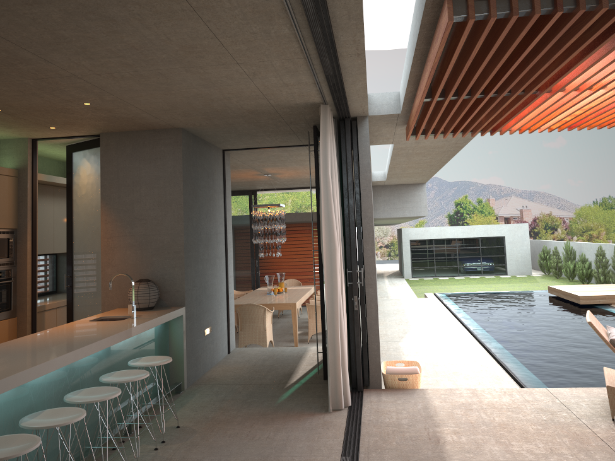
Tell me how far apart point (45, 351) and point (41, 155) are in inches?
190

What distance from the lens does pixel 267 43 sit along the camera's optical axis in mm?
3657

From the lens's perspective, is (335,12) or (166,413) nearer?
(335,12)

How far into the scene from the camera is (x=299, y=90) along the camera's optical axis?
16.2 feet

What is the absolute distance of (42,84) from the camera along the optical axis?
441 centimetres

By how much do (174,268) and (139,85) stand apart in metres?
2.47

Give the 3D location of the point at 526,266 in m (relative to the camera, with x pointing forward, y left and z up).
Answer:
(30.42, -11.82, -1.92)

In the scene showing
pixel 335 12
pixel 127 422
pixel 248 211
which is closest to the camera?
pixel 335 12

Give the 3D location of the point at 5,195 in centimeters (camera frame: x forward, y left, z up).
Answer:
(641, 349, 40)

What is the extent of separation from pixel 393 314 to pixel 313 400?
799 centimetres

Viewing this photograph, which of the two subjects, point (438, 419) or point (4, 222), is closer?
point (438, 419)

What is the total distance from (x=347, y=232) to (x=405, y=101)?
154cm

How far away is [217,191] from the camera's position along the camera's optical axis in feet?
25.6

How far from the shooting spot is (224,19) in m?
3.21

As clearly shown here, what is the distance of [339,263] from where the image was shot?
18.5ft

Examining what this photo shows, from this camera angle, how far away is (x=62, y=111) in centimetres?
536

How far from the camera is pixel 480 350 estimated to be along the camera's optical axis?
9207 millimetres

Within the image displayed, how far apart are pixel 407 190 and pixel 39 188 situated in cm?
1040

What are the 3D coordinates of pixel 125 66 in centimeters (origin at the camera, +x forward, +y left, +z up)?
(404, 135, 121)

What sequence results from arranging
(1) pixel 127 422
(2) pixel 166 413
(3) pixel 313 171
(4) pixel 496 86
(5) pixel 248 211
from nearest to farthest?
1. (4) pixel 496 86
2. (1) pixel 127 422
3. (2) pixel 166 413
4. (3) pixel 313 171
5. (5) pixel 248 211

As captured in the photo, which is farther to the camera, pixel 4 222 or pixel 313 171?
pixel 313 171

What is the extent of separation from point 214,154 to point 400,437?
459 cm

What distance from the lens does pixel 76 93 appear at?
4733 mm
